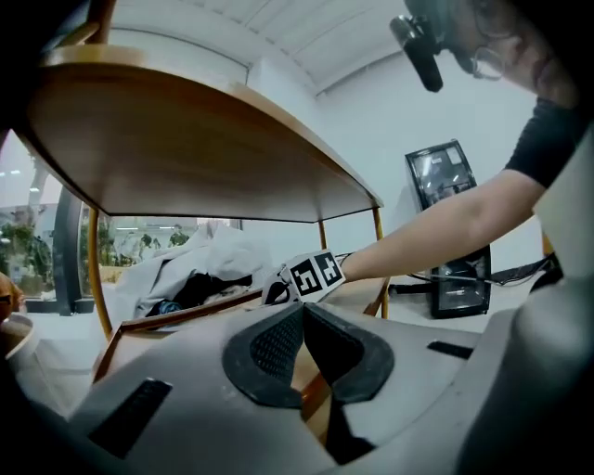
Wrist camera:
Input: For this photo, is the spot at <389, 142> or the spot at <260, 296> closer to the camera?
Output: spot at <260, 296>
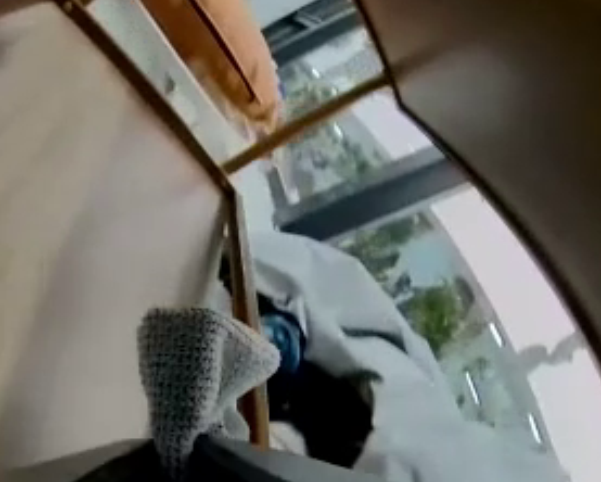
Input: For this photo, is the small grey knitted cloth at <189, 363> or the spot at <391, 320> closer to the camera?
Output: small grey knitted cloth at <189, 363>
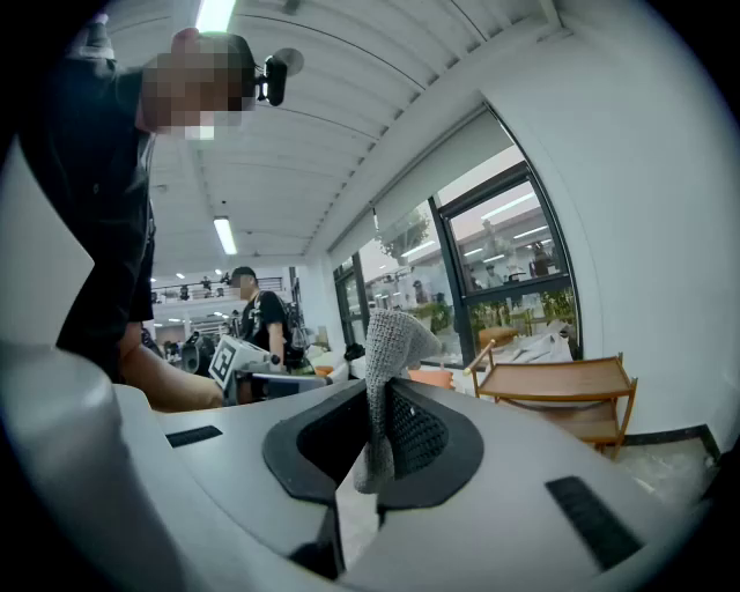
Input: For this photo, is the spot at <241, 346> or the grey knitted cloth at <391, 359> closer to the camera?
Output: grey knitted cloth at <391, 359>
